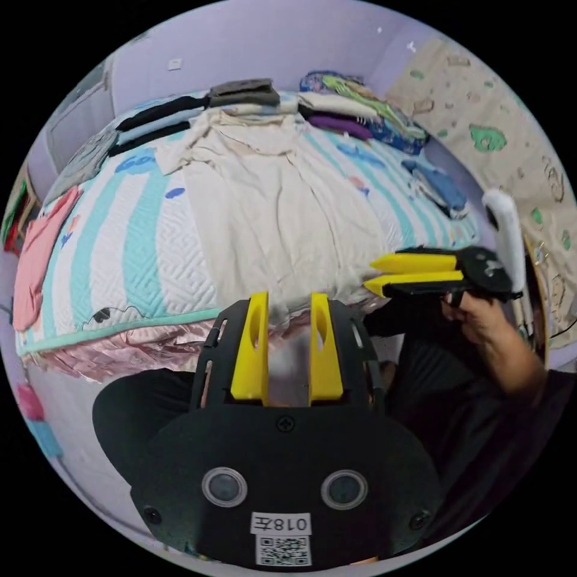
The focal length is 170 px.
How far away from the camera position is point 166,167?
26.4 centimetres

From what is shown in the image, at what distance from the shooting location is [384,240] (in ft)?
1.109

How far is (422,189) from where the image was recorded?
53.3 cm

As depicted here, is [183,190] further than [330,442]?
Yes

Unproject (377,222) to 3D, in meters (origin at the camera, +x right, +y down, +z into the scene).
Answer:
(0.196, -0.161, 0.332)

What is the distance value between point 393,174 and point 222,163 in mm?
635

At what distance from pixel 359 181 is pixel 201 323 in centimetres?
50.6

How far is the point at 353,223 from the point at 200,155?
0.401 metres

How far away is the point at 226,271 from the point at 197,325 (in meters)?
0.106

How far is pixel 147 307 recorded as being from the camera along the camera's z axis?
8.03 inches

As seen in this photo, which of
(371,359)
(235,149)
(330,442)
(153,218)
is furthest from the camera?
(235,149)

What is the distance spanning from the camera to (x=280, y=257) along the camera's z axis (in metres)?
0.267

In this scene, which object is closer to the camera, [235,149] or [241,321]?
[241,321]

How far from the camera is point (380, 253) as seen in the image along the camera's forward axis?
0.338 metres

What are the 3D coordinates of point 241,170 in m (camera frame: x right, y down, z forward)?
(-0.103, -0.260, 0.292)

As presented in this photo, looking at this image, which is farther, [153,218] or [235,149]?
[235,149]

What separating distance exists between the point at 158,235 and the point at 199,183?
13.0cm

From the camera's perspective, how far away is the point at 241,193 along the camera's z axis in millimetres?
264

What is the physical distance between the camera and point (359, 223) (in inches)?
12.42

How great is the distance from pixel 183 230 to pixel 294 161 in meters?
0.313

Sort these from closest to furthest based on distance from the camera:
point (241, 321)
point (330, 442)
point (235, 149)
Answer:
point (330, 442), point (241, 321), point (235, 149)

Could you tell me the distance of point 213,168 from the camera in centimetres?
28.1

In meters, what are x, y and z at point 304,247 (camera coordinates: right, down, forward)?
(0.024, -0.079, 0.279)
